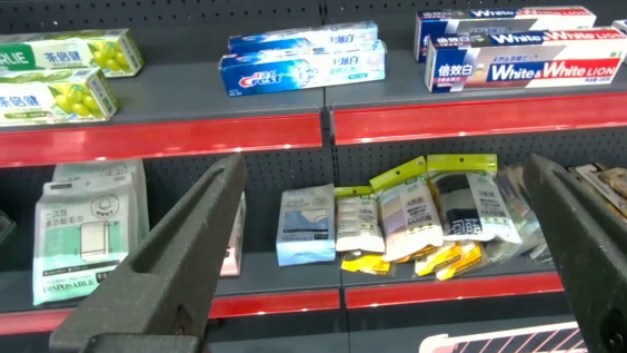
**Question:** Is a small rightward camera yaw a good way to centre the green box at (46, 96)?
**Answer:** no

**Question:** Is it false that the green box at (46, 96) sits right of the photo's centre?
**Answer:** yes

